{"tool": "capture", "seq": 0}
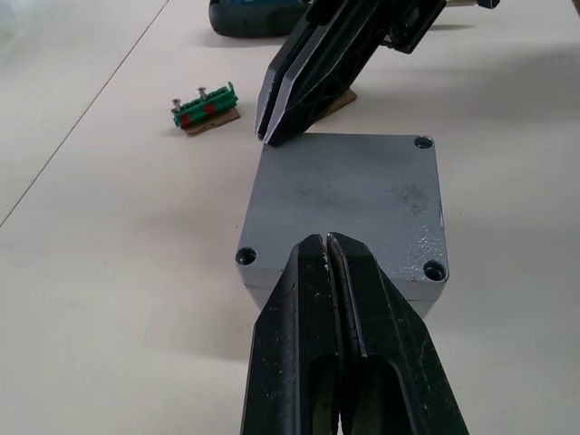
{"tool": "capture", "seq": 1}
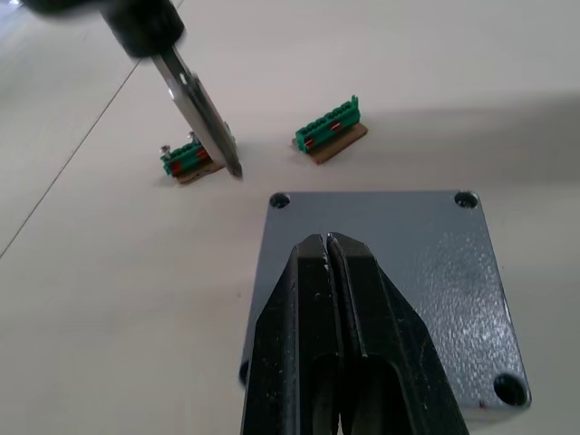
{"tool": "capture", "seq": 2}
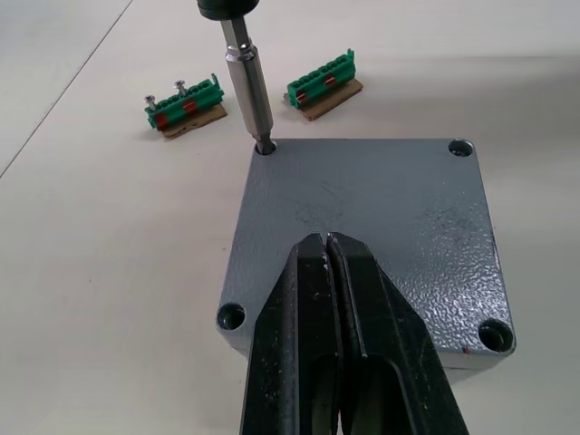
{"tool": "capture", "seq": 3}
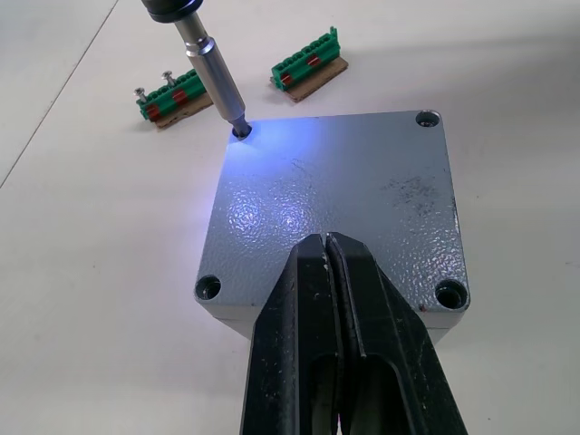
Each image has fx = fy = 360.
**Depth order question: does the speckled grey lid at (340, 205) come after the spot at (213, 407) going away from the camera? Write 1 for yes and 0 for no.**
0

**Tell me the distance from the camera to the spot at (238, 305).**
About 0.098 meters.

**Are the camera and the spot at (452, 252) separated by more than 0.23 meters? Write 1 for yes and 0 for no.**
0

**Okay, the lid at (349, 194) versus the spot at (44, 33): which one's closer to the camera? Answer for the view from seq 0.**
The lid at (349, 194).

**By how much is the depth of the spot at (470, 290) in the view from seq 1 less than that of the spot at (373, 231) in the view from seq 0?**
0.020 meters.

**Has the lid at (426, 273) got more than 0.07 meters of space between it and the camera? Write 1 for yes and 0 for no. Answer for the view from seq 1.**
1

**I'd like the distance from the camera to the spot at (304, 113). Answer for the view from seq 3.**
About 0.211 meters.

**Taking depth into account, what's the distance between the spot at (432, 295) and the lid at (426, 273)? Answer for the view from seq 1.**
About 0.007 meters.

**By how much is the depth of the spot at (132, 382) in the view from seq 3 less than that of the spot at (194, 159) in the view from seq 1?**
0.078 meters.

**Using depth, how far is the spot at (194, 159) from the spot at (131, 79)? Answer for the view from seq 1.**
About 0.153 meters.

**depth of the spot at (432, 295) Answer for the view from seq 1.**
About 0.104 meters.

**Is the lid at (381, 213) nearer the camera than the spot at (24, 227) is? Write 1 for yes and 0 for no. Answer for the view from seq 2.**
1

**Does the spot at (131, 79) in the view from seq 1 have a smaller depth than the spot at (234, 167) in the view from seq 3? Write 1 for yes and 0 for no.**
0

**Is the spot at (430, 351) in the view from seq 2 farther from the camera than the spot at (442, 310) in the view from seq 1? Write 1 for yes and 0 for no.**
0

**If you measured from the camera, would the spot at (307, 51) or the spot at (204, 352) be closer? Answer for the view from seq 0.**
The spot at (307, 51).

